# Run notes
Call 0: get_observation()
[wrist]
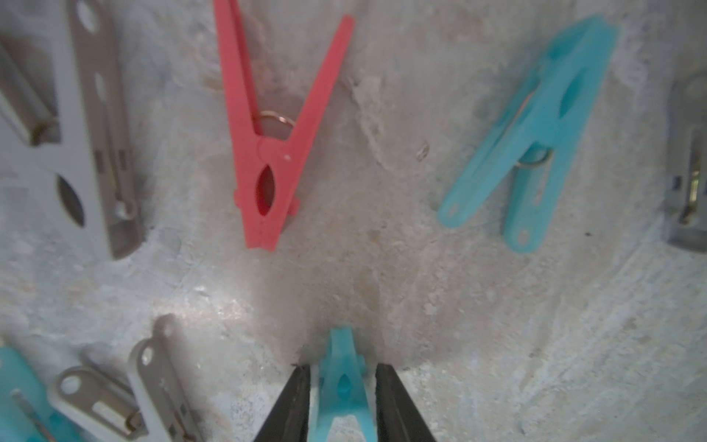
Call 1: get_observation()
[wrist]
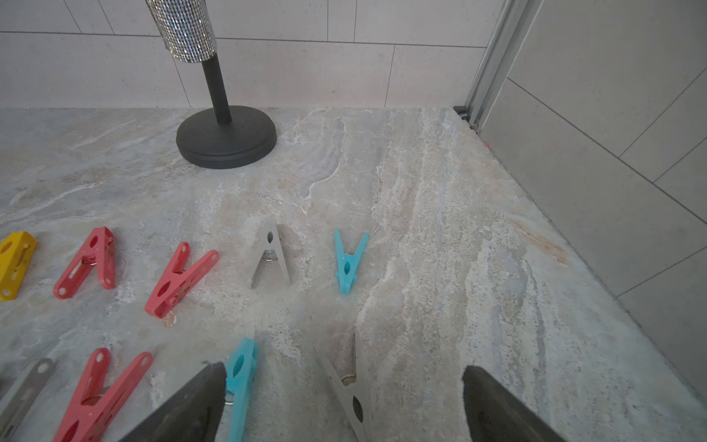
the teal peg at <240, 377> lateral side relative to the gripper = Left
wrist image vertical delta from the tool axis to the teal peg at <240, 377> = Down 43 millimeters
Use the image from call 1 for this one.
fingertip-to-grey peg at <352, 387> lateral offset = Right 5 millimeters
